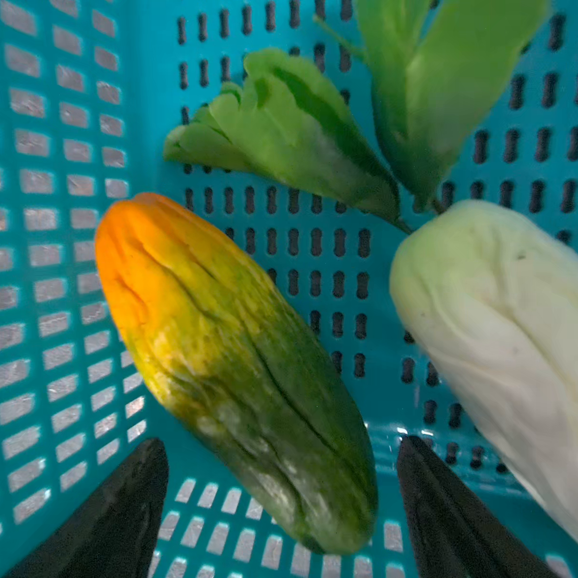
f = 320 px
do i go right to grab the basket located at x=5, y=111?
nope
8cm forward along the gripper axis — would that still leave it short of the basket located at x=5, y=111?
nope
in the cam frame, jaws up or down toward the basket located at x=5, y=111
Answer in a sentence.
In the gripper's camera frame, the direction toward the basket located at x=5, y=111 is up.
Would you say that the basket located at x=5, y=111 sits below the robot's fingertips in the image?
Nope.
